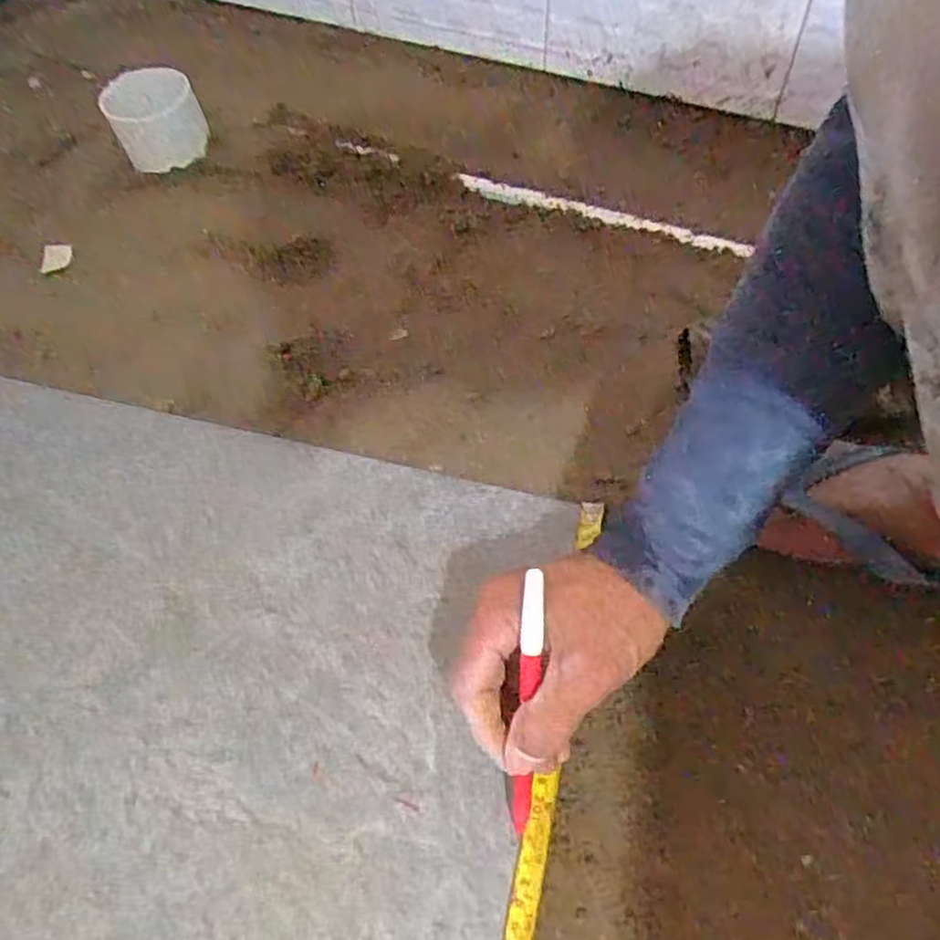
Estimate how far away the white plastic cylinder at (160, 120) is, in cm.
75.5
